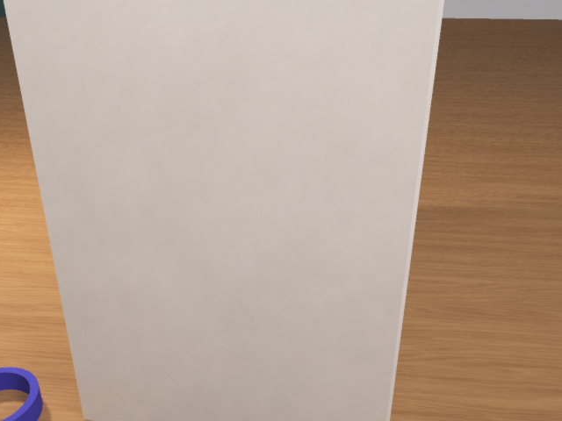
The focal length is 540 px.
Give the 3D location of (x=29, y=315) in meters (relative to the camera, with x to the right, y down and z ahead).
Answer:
(-0.330, 0.138, 0.705)

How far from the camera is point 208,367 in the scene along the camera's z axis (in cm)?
48.7

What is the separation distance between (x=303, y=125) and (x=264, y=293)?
0.145 meters

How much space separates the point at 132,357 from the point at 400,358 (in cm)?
31.4

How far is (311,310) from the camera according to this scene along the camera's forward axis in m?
0.440

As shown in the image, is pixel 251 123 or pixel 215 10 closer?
pixel 215 10

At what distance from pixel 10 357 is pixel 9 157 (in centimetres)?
76.3

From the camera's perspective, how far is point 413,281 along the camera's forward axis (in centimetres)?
79.1

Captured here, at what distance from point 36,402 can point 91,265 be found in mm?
186

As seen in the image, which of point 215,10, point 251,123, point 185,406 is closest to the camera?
point 215,10

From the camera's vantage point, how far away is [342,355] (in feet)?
1.487

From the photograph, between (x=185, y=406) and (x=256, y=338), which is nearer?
(x=256, y=338)

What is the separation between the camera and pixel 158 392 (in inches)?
20.17

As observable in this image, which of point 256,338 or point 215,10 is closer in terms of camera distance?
point 215,10

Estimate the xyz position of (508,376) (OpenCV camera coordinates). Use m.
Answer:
(0.256, 0.187, 0.615)

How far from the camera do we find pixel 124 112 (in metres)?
0.398

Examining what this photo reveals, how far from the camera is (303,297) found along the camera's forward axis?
0.437 metres

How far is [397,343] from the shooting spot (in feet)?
1.469

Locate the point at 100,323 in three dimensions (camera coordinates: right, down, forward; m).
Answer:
(-0.164, 0.102, 0.490)

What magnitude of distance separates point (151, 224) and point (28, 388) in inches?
10.96

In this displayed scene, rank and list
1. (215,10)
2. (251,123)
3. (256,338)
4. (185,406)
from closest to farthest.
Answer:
(215,10), (251,123), (256,338), (185,406)

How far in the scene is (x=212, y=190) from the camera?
411 mm

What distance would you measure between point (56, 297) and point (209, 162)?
0.453 meters
